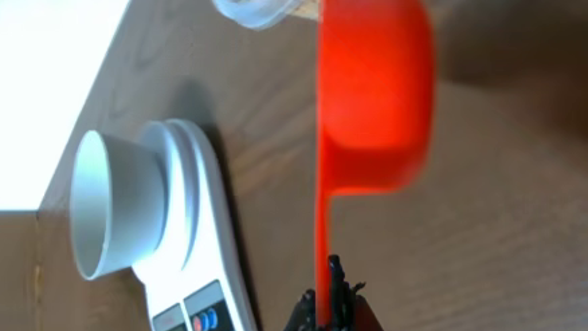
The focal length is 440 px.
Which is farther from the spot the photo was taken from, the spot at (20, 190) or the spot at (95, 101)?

The spot at (20, 190) is more distant.

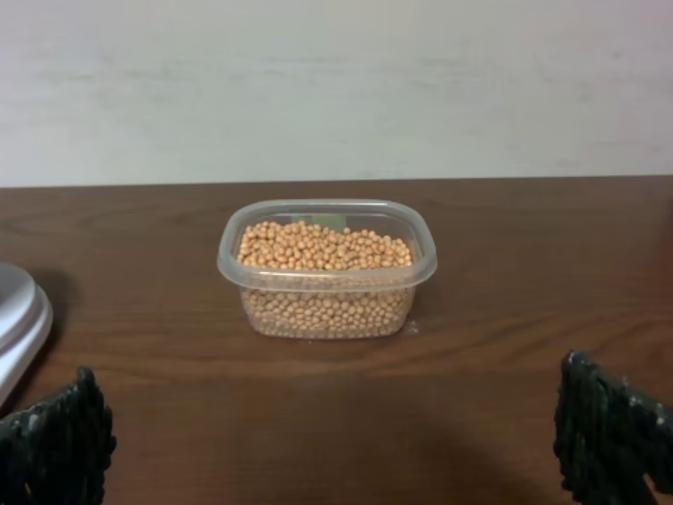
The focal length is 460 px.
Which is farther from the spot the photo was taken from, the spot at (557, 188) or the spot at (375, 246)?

The spot at (557, 188) is more distant.

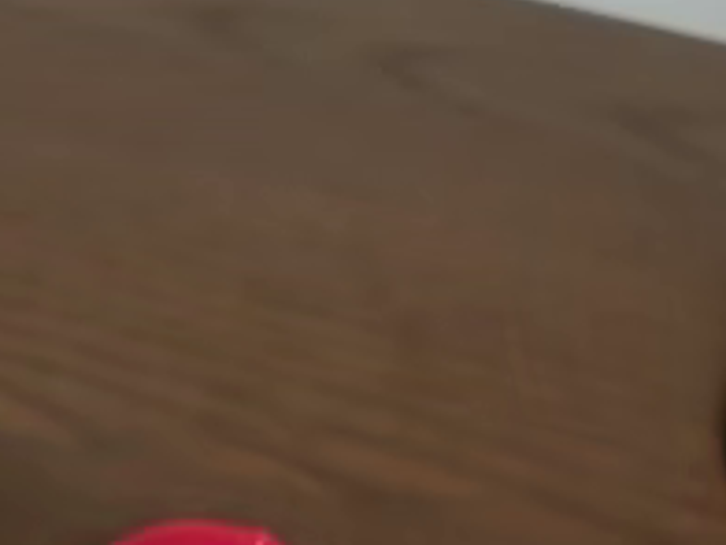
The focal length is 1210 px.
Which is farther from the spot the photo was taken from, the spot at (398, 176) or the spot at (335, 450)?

The spot at (398, 176) is more distant.

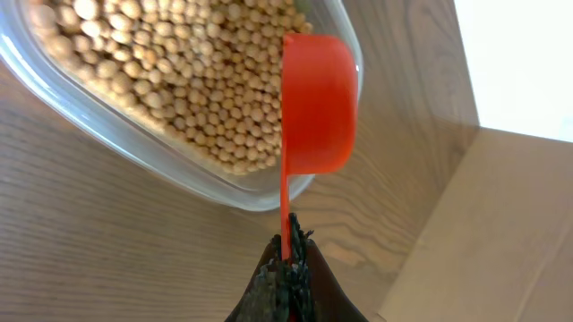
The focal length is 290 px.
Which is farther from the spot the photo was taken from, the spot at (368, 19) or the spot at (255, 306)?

The spot at (368, 19) is more distant.

